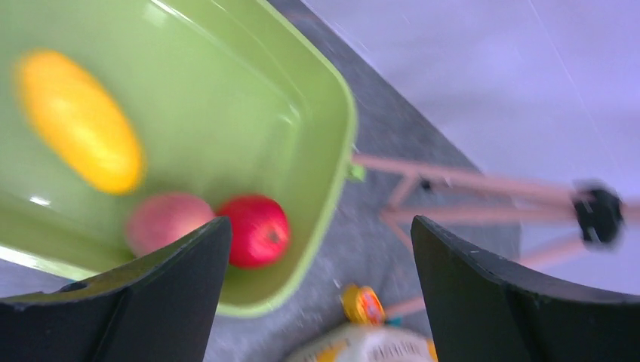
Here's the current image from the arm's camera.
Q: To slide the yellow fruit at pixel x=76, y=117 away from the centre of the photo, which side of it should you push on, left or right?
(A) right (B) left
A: (A)
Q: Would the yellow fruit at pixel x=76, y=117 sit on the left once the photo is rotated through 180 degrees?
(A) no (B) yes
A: (A)
